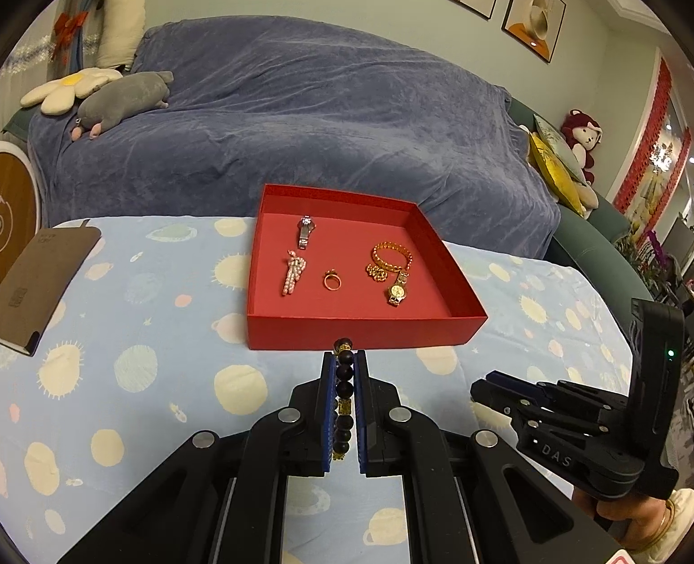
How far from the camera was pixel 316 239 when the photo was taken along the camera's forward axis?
37.8 centimetres

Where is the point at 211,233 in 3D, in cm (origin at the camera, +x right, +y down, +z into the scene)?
(-18.1, -6.6, 33.7)

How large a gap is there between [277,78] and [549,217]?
1.324 m

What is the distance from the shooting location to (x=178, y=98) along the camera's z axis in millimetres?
843

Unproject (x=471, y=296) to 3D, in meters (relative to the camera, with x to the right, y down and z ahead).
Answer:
(0.143, 0.016, 0.296)

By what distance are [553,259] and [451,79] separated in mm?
1049

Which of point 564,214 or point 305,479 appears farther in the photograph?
point 564,214

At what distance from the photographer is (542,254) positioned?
106.6cm

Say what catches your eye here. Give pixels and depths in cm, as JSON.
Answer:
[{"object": "red box", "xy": [368, 337], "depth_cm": 24.9}]

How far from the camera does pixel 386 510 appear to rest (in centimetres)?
15.6

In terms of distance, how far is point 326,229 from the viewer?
0.401m

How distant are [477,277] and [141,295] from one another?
18.01 inches

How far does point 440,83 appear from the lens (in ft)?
3.573

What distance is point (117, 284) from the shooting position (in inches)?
9.33

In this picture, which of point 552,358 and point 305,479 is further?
point 552,358

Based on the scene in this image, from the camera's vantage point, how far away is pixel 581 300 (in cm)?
48.0

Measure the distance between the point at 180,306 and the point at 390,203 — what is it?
0.333 meters

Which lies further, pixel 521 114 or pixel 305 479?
pixel 521 114
